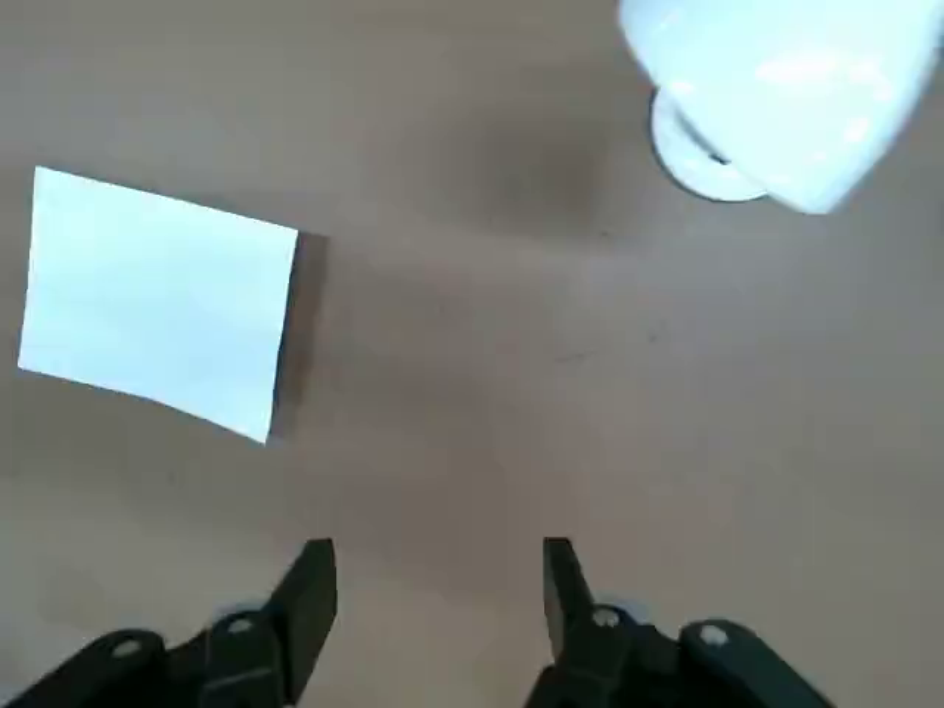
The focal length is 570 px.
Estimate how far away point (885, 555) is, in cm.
50.9
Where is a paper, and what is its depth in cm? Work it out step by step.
Pixel: (155, 295)
Edge pixels: (129, 393), (177, 201)
Size in the image = sqrt((177 - 129)**2 + (393 - 201)**2) = 198 px
True size ~ 20.6 cm
Depth = focal length * true size / size in the image = 570 * 20.6 / 198 = 59.3 cm
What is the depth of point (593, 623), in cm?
10.2
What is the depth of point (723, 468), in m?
0.519
